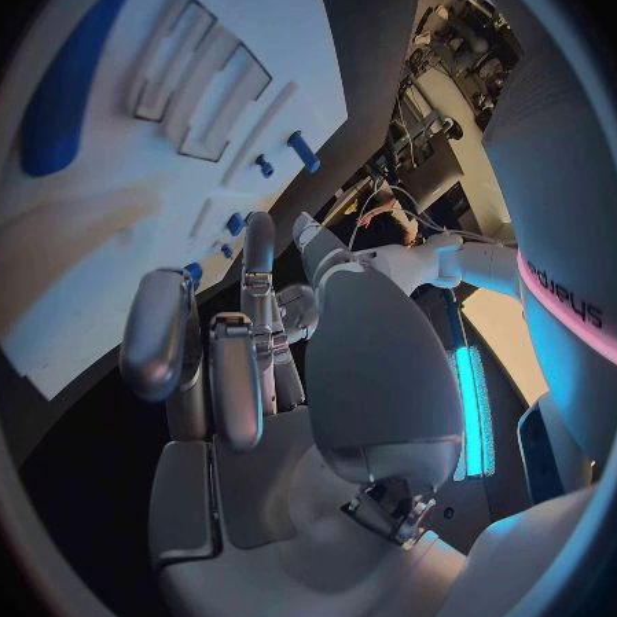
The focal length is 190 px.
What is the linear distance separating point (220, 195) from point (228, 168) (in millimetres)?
32

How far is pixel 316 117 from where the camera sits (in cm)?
18.4

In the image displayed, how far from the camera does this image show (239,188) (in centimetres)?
19.6

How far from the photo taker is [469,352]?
505 mm

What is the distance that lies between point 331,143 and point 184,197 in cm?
27.1

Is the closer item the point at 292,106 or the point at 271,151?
the point at 292,106

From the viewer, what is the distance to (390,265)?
35.1 centimetres

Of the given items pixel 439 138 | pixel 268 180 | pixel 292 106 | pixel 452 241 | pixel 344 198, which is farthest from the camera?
pixel 344 198

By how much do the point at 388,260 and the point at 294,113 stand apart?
282mm

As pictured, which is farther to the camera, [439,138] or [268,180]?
[439,138]

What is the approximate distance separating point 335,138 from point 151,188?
30.2 centimetres

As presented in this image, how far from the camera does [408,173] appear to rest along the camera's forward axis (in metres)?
1.144

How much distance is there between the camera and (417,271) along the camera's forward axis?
14.60 inches

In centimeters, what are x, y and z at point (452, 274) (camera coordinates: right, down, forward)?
(37.8, -7.0, 39.5)

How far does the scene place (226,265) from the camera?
1.219 feet

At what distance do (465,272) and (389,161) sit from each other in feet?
1.680

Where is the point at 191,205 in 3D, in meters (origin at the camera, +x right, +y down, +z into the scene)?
(-0.119, -0.083, 0.154)

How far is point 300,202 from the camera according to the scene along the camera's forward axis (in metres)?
0.437

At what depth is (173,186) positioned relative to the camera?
0.117 metres

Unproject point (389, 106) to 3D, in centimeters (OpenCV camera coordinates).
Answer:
(18.1, -35.8, 29.1)

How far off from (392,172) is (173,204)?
0.823 metres

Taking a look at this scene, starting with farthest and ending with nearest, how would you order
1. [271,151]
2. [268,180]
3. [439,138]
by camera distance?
[439,138]
[268,180]
[271,151]

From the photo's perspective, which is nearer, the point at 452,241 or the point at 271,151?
the point at 271,151
